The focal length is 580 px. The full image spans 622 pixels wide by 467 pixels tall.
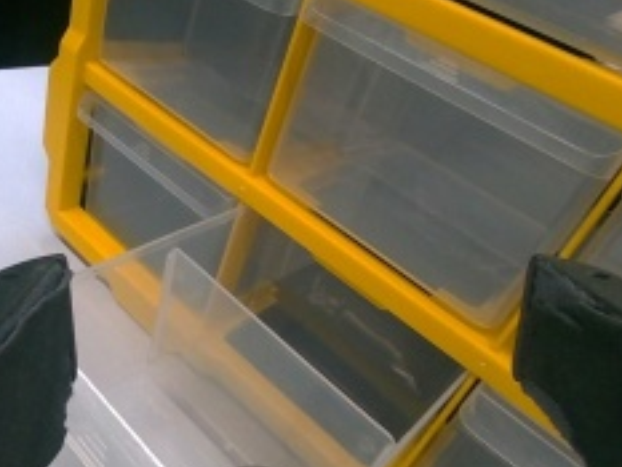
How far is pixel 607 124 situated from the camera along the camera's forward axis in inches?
6.77

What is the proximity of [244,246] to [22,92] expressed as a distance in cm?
33.8

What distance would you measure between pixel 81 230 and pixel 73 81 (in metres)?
0.088

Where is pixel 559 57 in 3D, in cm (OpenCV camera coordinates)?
(7.0, -5.0, 17.5)

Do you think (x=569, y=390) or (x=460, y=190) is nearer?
(x=569, y=390)

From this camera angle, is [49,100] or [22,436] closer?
[22,436]

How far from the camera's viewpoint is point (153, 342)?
26.2 centimetres

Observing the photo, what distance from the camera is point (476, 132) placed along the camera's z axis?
0.645ft

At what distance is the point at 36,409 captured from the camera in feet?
0.252

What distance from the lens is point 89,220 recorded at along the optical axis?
1.129 feet

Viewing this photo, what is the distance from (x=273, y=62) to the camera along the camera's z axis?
0.235 metres

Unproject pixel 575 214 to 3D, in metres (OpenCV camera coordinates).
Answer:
(0.080, -0.006, 0.186)

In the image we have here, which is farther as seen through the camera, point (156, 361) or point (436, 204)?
point (156, 361)

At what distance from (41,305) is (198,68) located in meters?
0.202

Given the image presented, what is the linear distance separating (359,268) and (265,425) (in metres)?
0.075

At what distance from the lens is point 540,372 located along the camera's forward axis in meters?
0.097

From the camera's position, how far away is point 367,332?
24.8cm

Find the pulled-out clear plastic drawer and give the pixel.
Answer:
[244, 436]
